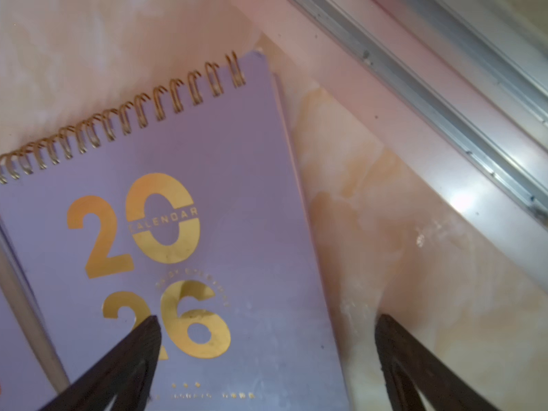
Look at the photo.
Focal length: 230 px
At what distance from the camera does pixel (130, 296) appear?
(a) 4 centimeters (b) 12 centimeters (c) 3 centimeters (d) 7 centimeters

(b) 12 centimeters

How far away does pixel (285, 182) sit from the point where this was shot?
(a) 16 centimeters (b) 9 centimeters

(b) 9 centimeters

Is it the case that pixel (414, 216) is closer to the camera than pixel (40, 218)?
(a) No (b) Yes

(b) Yes

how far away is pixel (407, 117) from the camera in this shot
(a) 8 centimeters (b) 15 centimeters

(a) 8 centimeters

